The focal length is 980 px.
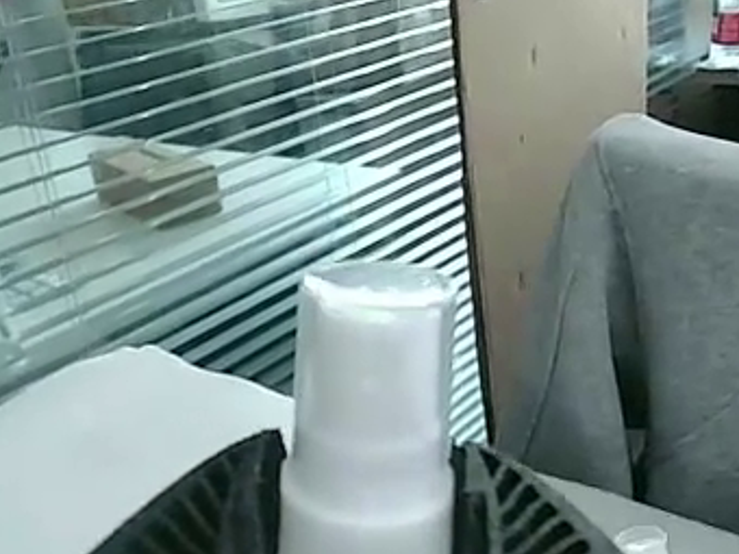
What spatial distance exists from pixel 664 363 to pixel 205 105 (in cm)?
57.6

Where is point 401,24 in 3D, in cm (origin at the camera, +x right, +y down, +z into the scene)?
(3.8, -30.3, 119.5)

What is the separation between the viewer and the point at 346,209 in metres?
1.160

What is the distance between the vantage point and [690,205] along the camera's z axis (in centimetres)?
51.9

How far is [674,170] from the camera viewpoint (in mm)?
516

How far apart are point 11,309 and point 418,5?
2.066ft

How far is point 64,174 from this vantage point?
0.874 meters

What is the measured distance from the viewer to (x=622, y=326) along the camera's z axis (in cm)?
58.7

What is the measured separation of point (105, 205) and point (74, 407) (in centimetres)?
24.2

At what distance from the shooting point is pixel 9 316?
2.787ft

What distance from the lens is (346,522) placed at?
13.1 cm

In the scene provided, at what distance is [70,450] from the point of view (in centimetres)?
68.0

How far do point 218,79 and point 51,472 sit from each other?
471 millimetres

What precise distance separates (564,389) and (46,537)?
33.0 cm

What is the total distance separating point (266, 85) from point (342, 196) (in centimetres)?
17.0

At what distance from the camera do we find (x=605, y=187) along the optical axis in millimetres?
550

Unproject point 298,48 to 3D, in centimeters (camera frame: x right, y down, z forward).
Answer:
(-7.6, -24.5, 107.2)

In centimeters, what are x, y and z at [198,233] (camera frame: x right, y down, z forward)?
(-17.1, -4.3, 99.8)
